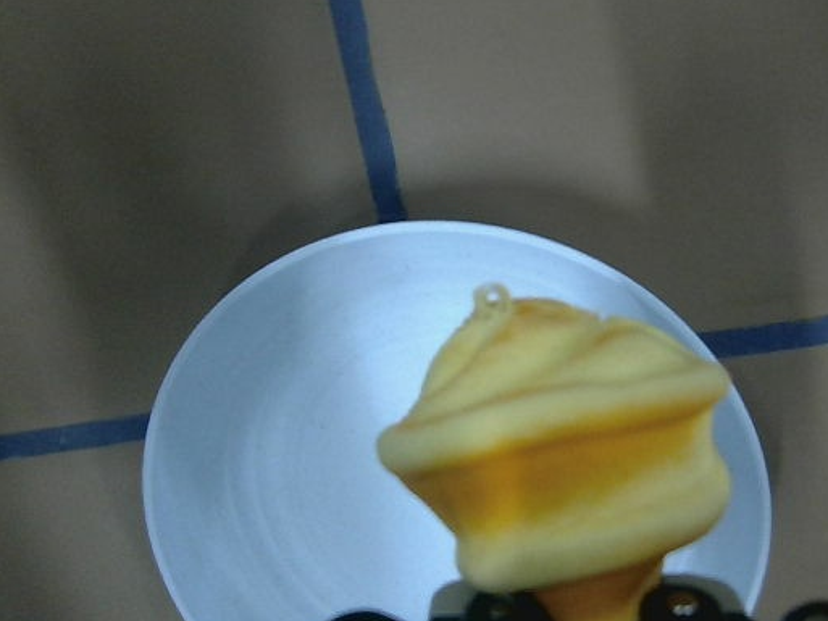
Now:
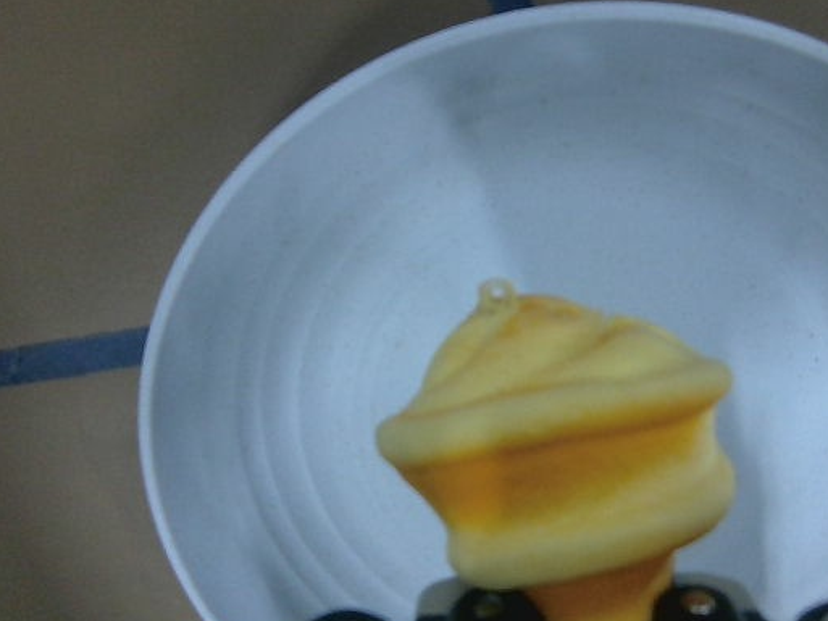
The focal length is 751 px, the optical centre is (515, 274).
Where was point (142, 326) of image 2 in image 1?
[141, 413]
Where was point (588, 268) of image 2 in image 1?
hidden
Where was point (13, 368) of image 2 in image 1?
[47, 441]
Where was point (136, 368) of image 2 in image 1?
[139, 442]
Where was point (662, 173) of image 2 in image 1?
hidden
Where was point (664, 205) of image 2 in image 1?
hidden
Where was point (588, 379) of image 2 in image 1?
moved
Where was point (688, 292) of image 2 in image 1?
hidden
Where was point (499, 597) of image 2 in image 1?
on the gripper
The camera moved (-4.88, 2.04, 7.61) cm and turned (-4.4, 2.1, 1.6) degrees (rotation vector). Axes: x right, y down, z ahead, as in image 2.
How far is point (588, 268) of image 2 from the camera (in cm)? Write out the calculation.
Match in image 1: hidden, so can't triangulate
Estimated depth: about 17.6 cm
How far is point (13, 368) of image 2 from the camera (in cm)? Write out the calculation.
Match in image 1: (47, 441)
Lens distortion: small
Corrected for the turn = (47, 441) rotated by (4.4, -2.1, -1.6) degrees = (19, 398)
Parallax in y = 398 - 368 = 30 px
Pixels from centre = 398 - 274 = 124 px
Depth = (focal length * move down - pixels from centre * move ahead) / parallax = (751 * 2.04 - 124 * 7.61) / 30 = (1532.04 - 943.64) / 30 = 588.4 / 30 = 19.6 cm
